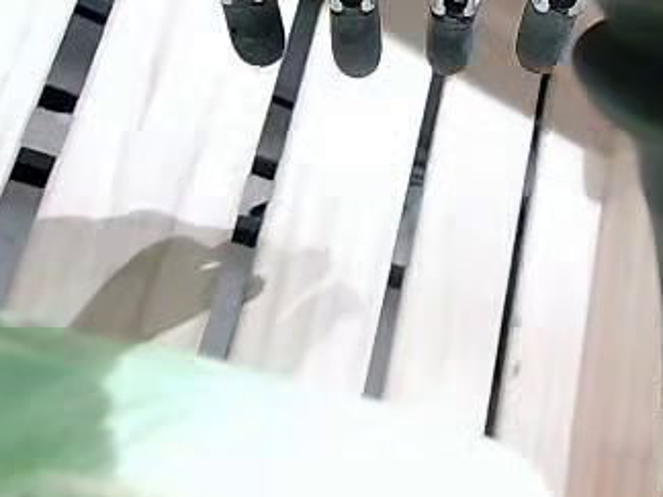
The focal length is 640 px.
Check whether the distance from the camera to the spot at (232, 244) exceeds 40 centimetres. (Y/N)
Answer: N
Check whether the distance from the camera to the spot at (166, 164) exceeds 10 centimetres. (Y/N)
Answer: Y
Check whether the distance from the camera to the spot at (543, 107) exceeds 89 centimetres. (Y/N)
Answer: N
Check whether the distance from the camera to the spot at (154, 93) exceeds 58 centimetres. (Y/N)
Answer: N
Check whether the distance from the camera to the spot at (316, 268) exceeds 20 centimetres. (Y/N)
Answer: Y
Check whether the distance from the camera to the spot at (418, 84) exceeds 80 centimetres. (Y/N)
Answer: N
